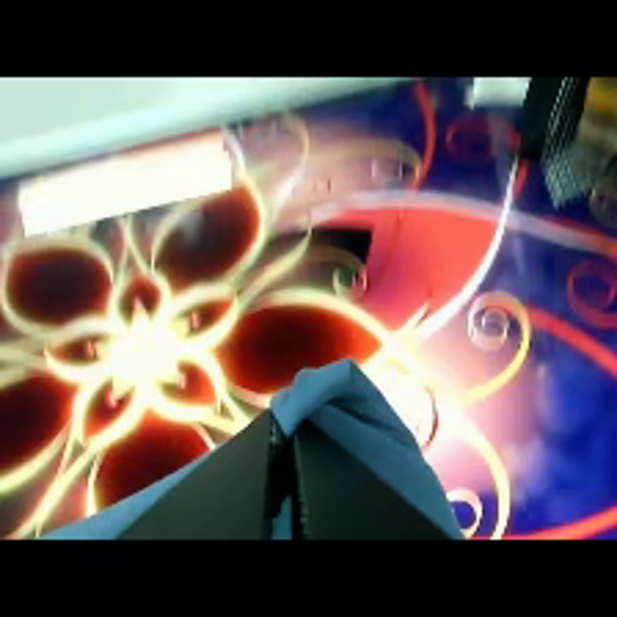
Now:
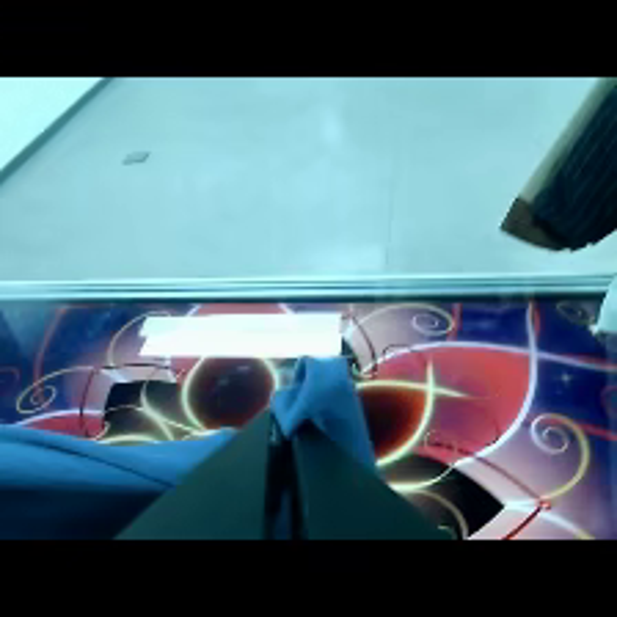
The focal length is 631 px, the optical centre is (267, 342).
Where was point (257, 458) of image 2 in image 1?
on the gripper
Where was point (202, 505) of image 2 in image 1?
on the gripper
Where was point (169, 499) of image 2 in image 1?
on the gripper
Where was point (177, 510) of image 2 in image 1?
on the gripper
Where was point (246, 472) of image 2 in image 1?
on the gripper
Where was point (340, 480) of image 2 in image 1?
on the gripper
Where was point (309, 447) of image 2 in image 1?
on the gripper
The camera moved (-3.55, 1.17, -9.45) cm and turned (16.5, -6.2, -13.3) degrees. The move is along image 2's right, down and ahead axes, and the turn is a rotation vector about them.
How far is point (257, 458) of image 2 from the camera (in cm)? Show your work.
Match in image 1: it moves with the camera, so can't triangulate
Estimated depth ≈ 13.1 cm
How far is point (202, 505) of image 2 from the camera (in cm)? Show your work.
Match in image 1: it moves with the camera, so can't triangulate
Estimated depth ≈ 11.0 cm
